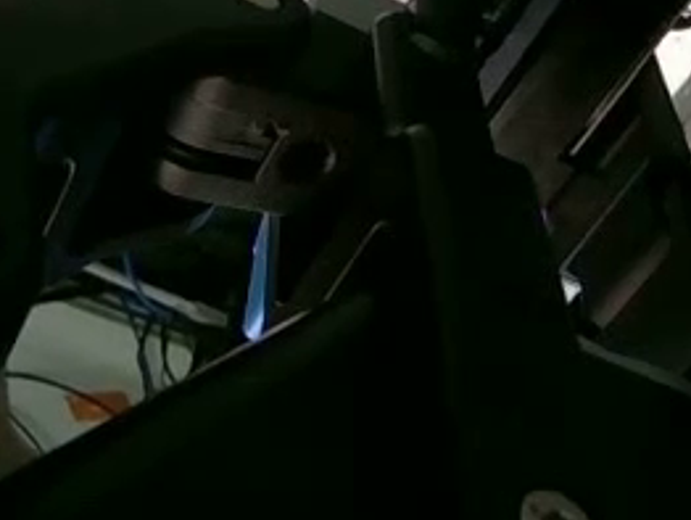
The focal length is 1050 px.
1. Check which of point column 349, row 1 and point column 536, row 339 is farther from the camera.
point column 349, row 1
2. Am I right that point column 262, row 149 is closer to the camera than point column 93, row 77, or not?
no
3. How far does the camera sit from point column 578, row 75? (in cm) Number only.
13.2
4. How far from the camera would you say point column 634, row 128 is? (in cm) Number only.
13.2
